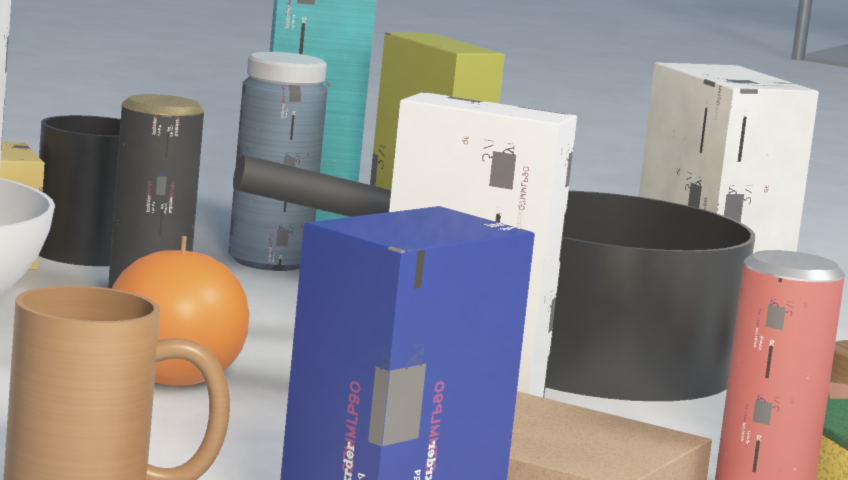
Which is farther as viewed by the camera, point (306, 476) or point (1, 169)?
point (1, 169)

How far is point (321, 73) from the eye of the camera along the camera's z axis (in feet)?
5.503

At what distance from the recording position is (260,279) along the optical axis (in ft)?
5.466

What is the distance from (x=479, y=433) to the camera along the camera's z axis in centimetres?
113.3

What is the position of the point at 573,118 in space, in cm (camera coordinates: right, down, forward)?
(8.4, -6.8, 134.5)

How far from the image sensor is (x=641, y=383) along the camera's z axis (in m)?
1.456

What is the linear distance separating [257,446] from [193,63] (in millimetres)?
1355

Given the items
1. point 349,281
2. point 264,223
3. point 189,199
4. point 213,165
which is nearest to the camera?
point 349,281

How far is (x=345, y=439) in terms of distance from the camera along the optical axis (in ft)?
3.593

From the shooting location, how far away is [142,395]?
111.7cm

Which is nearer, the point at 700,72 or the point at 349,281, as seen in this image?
the point at 349,281

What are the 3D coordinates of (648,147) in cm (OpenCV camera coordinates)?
(15.5, -6.4, 165.6)

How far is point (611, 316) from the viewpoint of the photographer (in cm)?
144.5

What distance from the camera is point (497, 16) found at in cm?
330.3

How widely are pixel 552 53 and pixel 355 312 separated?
6.325 feet

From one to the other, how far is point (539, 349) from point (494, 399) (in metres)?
0.224

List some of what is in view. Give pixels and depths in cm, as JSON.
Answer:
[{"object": "pot", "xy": [604, 291], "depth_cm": 144.2}, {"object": "jar", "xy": [283, 137], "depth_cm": 166.9}]

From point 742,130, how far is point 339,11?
324mm
